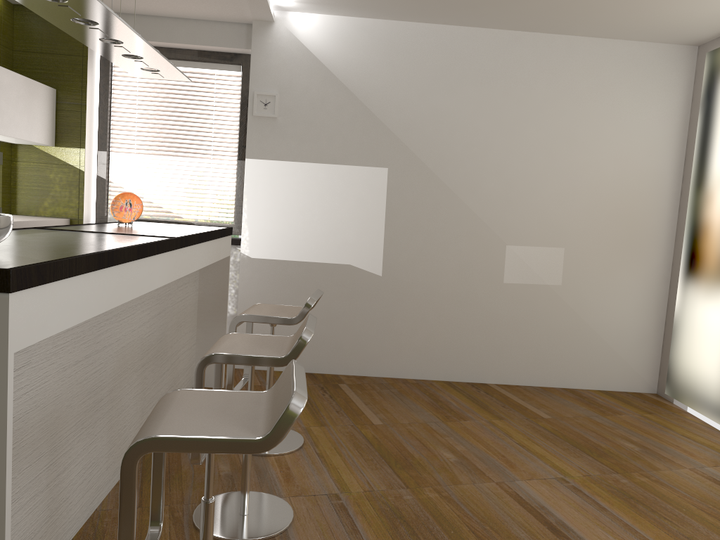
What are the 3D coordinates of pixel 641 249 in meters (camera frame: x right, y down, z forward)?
(2.24, -0.16, 4.95)

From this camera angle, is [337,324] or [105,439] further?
[337,324]

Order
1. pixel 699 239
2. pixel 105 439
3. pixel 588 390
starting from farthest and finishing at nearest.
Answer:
1. pixel 588 390
2. pixel 699 239
3. pixel 105 439

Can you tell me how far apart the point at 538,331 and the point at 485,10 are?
2449 millimetres

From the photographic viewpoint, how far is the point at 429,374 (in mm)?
4990

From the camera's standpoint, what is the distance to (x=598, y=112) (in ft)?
15.8

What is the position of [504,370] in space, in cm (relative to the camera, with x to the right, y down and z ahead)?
(116, 80, 501)

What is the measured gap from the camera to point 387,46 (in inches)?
186

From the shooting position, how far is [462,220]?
4.88m

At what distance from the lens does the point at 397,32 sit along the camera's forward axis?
4717 mm

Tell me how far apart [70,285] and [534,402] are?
3667mm

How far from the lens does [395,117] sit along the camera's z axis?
4778mm

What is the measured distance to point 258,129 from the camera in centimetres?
475

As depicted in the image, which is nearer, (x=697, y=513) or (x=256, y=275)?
(x=697, y=513)

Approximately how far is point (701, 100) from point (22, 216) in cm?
520

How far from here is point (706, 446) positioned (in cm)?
389

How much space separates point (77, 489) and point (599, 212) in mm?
4100

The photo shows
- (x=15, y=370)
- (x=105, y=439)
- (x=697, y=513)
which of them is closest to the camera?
(x=15, y=370)

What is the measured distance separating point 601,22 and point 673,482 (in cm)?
308

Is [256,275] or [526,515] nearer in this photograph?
[526,515]

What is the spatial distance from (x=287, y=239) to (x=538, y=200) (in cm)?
198

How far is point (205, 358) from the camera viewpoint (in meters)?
2.36

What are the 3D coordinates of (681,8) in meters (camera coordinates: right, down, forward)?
(2.08, -1.69, 4.03)
